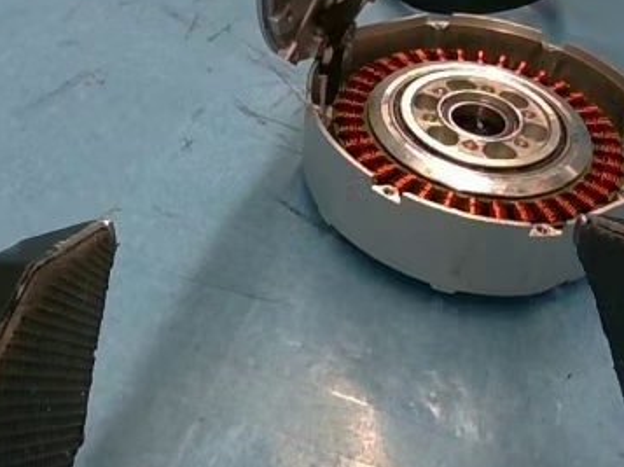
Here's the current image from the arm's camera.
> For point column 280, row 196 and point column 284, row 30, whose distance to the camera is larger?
point column 280, row 196
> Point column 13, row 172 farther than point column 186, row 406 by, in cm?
4.6
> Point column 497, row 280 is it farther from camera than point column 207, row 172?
No.
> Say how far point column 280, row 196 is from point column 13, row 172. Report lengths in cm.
7.6
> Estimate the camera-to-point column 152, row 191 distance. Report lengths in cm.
19.0
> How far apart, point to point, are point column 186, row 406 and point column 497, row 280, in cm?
7.4
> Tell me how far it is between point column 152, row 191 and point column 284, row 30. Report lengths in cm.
6.2
